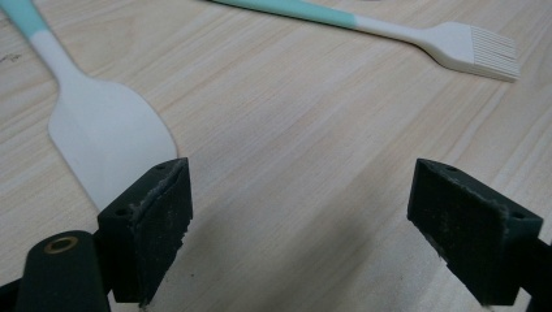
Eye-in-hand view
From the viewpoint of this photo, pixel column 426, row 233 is 9 cm away.
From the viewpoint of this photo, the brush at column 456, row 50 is 16 cm away.
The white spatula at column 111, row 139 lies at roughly 13 cm from the camera.
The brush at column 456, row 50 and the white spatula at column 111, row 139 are 19 cm apart.
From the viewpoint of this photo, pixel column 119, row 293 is 7 cm away.
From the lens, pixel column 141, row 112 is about 13 cm away.
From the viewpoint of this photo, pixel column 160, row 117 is 13 cm away.
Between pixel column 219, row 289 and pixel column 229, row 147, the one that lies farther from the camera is pixel column 229, row 147.
